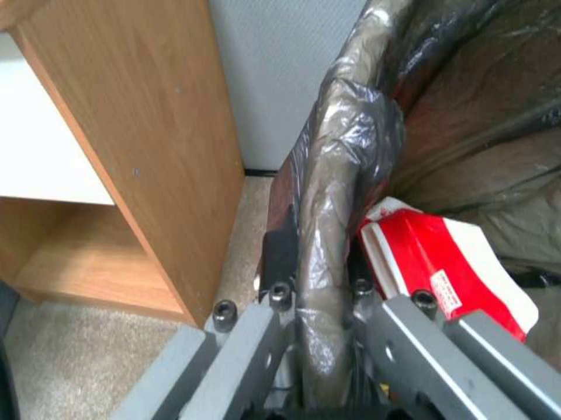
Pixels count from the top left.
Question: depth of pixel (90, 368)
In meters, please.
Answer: roughly 0.451 meters

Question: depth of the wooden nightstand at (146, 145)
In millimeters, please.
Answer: roughly 330 millimeters

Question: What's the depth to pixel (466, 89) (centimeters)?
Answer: roughly 17.9 centimeters

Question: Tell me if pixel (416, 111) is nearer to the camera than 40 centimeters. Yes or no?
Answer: yes

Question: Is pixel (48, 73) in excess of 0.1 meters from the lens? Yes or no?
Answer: yes

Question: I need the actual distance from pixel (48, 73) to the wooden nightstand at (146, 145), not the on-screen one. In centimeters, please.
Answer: roughly 11.4 centimeters

